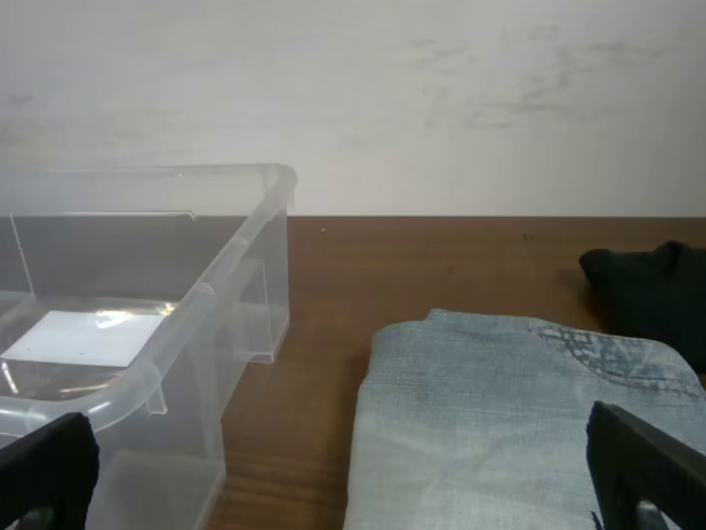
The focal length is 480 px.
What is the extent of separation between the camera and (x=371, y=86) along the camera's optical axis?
1.834ft

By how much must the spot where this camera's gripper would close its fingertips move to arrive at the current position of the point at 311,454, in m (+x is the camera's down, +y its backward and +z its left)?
(0.087, -0.211, 0.021)

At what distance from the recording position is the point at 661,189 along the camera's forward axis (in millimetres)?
581

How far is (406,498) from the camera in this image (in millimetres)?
231

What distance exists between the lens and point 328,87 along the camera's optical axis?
56.5 centimetres

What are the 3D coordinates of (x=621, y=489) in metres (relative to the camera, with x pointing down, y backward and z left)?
(0.039, -0.087, -0.047)

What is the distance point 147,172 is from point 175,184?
2.7 cm

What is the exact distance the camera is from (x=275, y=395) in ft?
1.160

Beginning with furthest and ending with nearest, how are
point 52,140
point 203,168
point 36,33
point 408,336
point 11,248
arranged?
point 52,140
point 36,33
point 11,248
point 203,168
point 408,336

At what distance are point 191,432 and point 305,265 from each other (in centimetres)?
29.1

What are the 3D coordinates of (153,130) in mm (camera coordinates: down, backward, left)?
(-178, -613, 264)

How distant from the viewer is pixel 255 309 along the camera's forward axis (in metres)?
0.346

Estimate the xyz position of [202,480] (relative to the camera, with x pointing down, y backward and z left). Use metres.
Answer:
(0.125, -0.272, 0.088)

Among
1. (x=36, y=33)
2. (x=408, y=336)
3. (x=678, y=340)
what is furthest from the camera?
(x=36, y=33)

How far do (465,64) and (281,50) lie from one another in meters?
0.210

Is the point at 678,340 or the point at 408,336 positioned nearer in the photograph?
the point at 408,336

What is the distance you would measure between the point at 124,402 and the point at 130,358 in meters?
0.238

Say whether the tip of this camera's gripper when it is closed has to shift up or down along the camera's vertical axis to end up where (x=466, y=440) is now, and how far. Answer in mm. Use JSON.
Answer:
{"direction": "down", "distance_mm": 60}

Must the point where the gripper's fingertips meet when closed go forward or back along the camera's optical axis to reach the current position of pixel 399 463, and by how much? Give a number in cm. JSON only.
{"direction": "forward", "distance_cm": 15.6}

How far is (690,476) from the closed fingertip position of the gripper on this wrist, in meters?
0.060

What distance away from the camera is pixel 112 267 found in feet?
1.479

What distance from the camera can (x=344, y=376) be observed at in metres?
0.370

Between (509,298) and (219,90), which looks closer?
(509,298)

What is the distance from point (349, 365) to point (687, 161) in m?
0.468

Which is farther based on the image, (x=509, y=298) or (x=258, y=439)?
(x=509, y=298)

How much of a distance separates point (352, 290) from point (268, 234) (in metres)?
0.170

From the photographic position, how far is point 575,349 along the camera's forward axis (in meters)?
0.291
